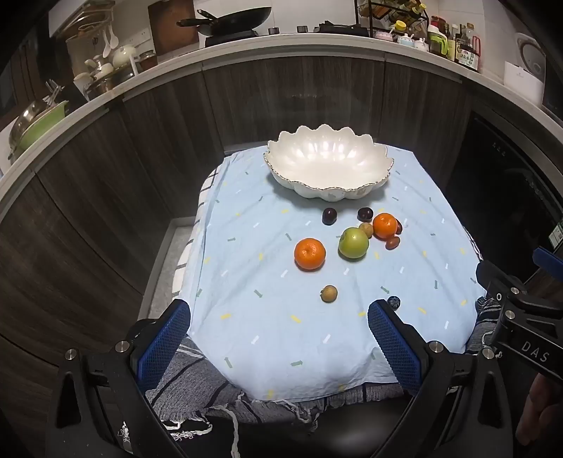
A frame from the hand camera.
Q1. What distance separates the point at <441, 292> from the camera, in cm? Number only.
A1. 26.8

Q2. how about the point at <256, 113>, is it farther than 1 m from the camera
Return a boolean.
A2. false

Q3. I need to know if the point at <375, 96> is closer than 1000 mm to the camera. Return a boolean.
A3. true

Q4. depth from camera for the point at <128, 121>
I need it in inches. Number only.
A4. 23.7

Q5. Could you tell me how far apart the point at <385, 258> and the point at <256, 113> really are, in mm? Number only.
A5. 610

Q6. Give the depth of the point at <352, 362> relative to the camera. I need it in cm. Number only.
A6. 23.3

